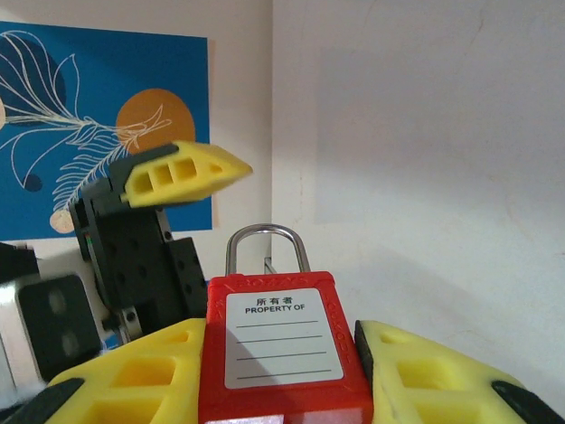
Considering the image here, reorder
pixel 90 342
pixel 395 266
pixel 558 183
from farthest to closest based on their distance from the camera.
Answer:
pixel 395 266
pixel 558 183
pixel 90 342

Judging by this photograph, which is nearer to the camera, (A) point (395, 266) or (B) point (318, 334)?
(B) point (318, 334)

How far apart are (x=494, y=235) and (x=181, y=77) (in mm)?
681

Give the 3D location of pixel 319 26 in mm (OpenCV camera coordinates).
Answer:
(51, -254, 484)

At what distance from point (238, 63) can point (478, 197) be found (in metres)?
0.644

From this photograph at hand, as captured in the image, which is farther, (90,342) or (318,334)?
(90,342)

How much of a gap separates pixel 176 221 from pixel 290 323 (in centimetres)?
73.4

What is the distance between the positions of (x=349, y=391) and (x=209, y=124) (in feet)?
2.447

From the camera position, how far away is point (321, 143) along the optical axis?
0.495 m

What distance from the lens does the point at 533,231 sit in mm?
197

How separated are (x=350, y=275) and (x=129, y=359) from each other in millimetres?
373

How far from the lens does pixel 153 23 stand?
2.299ft

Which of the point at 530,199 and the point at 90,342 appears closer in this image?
the point at 90,342

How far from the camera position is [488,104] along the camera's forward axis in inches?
8.79

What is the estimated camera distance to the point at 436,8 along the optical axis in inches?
10.40

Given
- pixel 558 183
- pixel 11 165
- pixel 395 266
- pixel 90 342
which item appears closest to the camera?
pixel 90 342

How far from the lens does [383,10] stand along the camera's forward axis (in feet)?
1.089

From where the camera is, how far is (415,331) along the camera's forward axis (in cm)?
30.6

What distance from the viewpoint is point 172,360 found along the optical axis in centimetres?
7.1

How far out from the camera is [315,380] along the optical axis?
77 millimetres

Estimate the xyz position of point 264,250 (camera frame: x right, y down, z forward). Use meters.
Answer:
(-0.044, 0.093, 0.855)

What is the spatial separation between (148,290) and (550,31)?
0.843 ft

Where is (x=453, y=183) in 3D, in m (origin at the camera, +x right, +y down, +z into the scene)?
(0.123, -0.021, 0.255)
